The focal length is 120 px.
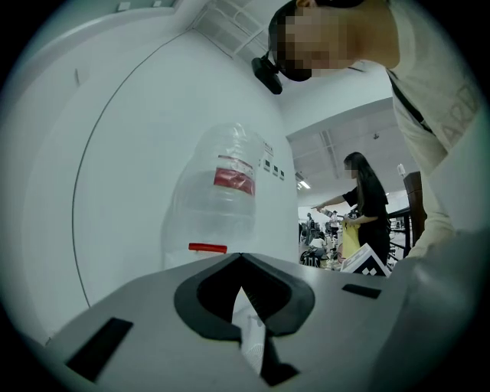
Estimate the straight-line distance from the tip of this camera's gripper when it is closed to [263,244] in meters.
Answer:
0.759

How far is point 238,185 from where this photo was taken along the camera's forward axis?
343mm

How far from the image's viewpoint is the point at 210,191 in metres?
0.321

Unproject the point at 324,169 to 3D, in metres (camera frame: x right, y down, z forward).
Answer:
(3.421, -1.115, 4.278)

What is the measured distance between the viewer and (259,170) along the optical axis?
87.0 cm

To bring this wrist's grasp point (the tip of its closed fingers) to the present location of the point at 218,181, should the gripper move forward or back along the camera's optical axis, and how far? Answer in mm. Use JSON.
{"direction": "forward", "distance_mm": 213}

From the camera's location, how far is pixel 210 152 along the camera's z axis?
1.164ft

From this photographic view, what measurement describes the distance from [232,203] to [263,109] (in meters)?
1.299

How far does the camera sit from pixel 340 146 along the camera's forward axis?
303.5cm

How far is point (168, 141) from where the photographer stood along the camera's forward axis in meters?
0.417

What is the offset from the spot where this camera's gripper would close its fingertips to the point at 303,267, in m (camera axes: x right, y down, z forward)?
(0.035, -0.001, -0.039)

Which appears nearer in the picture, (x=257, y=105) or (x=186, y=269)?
(x=186, y=269)

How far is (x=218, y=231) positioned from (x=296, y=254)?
131.3 cm

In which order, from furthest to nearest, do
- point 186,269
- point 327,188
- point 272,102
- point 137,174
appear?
point 327,188 → point 272,102 → point 137,174 → point 186,269

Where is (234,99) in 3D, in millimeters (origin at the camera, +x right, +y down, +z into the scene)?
(-82, -788, 776)

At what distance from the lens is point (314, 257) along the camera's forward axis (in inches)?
89.24

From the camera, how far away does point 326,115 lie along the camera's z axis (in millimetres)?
1124

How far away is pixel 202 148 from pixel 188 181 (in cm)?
12.7

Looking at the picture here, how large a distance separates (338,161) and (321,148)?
1.095 metres

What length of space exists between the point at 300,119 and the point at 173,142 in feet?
5.721

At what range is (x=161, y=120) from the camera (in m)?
0.390

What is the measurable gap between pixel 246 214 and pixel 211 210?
0.109m

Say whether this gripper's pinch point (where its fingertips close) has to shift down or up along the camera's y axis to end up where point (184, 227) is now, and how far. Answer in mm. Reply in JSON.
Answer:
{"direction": "down", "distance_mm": 49}

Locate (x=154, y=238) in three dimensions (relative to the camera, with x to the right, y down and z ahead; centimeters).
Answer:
(-32.8, 15.6, 34.2)

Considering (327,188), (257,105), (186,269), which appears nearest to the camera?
(186,269)

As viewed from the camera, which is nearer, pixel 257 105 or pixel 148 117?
pixel 148 117

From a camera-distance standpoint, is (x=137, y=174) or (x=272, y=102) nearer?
(x=137, y=174)
